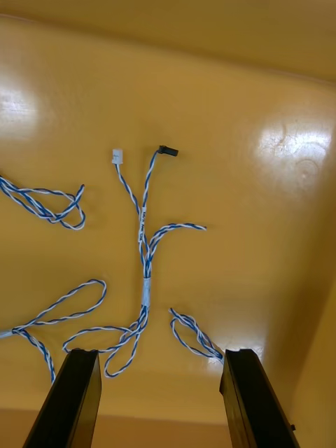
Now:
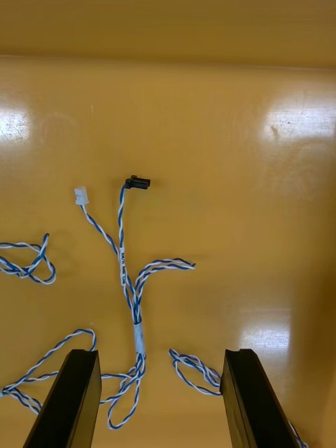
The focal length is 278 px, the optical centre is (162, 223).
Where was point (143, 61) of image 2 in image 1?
[186, 53]
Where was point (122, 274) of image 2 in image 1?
[141, 231]
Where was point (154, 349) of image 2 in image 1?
[156, 307]
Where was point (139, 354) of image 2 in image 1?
[144, 307]
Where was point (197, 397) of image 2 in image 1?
[187, 359]
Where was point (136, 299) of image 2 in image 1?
[148, 256]
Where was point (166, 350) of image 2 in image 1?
[166, 309]
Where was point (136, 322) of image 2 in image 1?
[146, 276]
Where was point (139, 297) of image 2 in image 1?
[152, 255]
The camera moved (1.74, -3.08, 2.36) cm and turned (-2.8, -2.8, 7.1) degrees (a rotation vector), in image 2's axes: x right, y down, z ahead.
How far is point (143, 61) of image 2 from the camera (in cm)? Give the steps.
Match in image 1: (186, 53)
Lens distortion: small
Corrected for the turn = (186, 53) rotated by (2.8, 2.8, -7.1) degrees = (178, 30)
Parallax in x = 178 - 143 = 35 px
Pixels from centre = 178 - 162 = 16 px
Depth = (focal length · move right - pixels from centre · move ahead) / parallax = (278 · 1.74 - 16 · 2.36) / 35 = (483.72 - 37.76) / 35 = 445.96 / 35 = 12.7 cm
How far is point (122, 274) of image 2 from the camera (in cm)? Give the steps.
Match in image 1: (141, 231)
Lens distortion: small
Corrected for the turn = (141, 231) rotated by (2.8, 2.8, -7.1) degrees = (155, 219)
Parallax in y = 219 - 274 = -55 px
Pixels from centre = 219 - 223 = -4 px
Depth = (focal length · move down - pixels from centre · move ahead) / parallax = (278 · (-3.08) - (-4) · 2.36) / (-55) = (-856.24 - (-9.44)) / (-55) = -846.8 / (-55) = 15.4 cm
